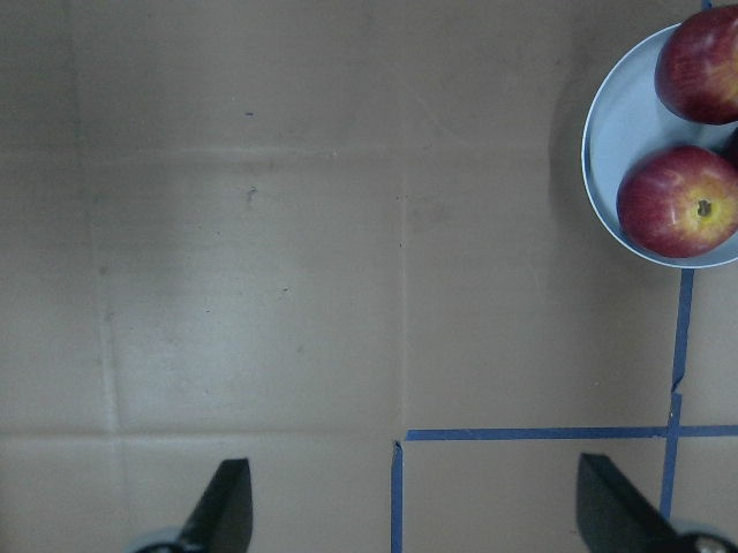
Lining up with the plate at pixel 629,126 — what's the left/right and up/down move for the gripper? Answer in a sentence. I'd say 18.3cm to the right and 14.8cm up.
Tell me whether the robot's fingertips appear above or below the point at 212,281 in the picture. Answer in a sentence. In the picture, the robot's fingertips are below the point at 212,281.
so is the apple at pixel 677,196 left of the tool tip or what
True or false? false
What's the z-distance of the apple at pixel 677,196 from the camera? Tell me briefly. 35.7cm.
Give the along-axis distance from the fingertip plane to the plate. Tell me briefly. 26.9cm from the fingertips.
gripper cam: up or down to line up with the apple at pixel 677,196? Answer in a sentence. It's up.
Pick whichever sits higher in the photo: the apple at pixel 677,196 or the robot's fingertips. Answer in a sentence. The apple at pixel 677,196 is higher in the photo.
